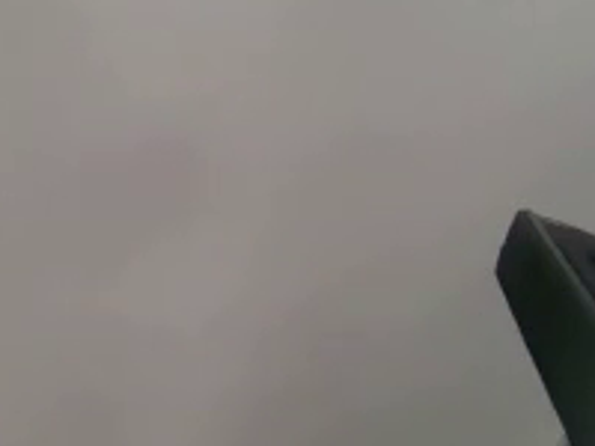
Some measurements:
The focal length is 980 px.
From the lens, the spot at 31,298 is about 0.374 m away.
From the camera, the spot at 480,388 is more distant than the spot at 171,301 by 0.078 m.
The depth offset of the spot at 257,170 relative to the spot at 43,69 is 0.048 m.
A straight line from the spot at 31,298 to the spot at 19,313 would be 0.010 m long.
Comparing the spot at 19,313 with the spot at 31,123, the nearer to the camera is the spot at 31,123.
